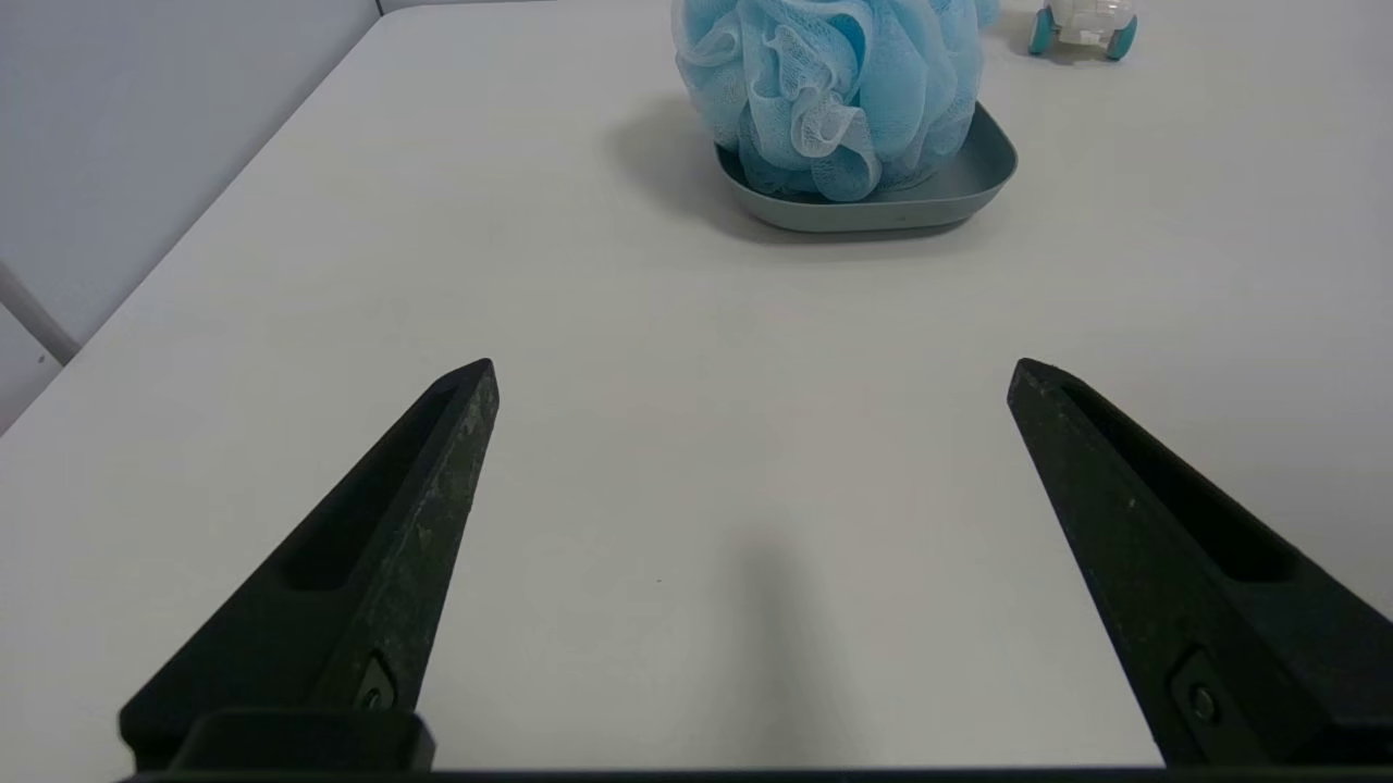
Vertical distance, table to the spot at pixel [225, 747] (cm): 11.5
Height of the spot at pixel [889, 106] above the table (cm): 6.1
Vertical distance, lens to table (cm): 17.3
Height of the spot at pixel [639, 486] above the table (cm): 0.0
